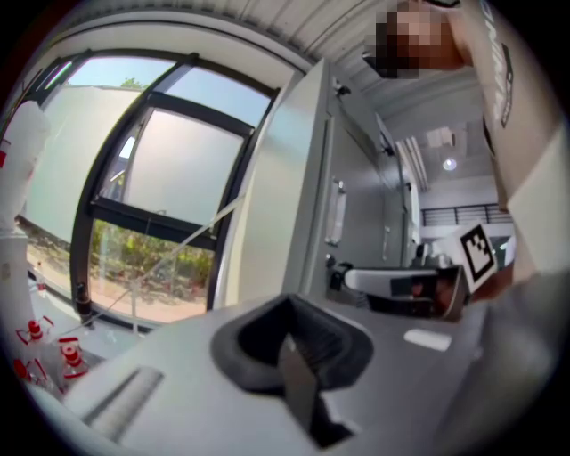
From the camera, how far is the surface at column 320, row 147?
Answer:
Roughly 0.214 m.
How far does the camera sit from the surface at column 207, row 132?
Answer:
Roughly 0.749 m.
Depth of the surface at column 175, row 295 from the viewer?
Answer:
Roughly 0.640 m.
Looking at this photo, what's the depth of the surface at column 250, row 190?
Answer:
Roughly 0.487 m.
